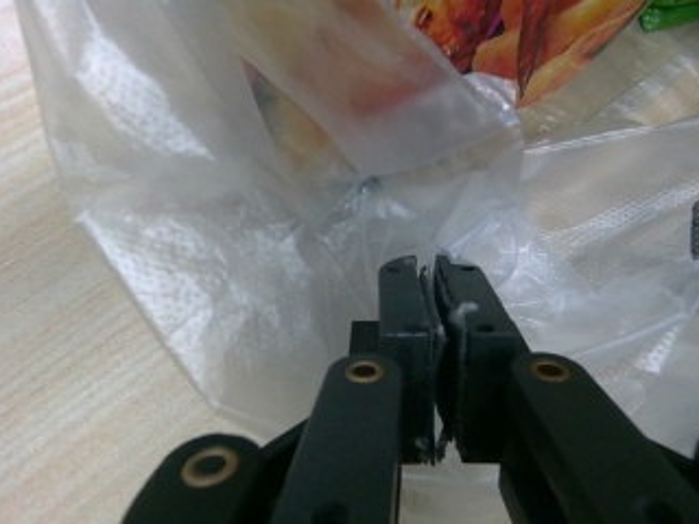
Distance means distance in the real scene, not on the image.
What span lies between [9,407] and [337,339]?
0.076 metres

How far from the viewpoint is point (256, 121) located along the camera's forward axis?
0.130m

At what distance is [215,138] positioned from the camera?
0.127 m

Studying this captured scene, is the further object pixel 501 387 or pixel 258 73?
pixel 258 73

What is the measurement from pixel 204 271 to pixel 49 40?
81 mm

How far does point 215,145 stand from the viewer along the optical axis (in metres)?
0.126

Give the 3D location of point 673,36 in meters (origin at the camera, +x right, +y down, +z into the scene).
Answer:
(0.126, -0.088, 0.173)

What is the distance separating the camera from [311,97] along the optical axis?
5.06 inches

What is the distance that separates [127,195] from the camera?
11.5cm

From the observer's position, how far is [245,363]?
10.5 centimetres

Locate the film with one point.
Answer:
[440, 247]

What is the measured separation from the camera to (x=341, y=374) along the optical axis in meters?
0.070

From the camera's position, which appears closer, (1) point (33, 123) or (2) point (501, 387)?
(2) point (501, 387)

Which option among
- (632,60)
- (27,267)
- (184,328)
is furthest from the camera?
(632,60)

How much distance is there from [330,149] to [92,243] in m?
0.063

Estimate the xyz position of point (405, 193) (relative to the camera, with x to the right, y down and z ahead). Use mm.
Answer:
(16, -19, 131)

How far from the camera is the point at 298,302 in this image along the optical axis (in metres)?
0.115

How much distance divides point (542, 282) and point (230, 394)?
0.086m
